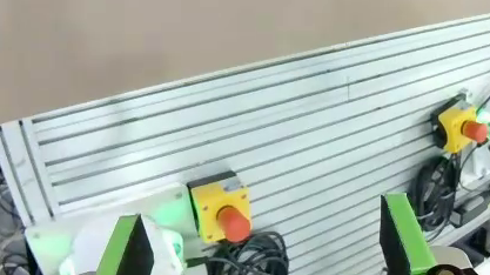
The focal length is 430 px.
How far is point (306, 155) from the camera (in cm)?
68.6
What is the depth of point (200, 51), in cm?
41.5
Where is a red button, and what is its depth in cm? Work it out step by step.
Location: (234, 223)
Edges: (219, 211), (246, 238)
Apparent size = √((246 − 219)² + (238 − 211)²) = 38 px
Physical size ≈ 5.1 cm
Distance from the camera = focal length × physical size ÷ apparent size = 430 × 5.1 ÷ 38 = 57.7 cm
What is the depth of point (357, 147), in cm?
73.2
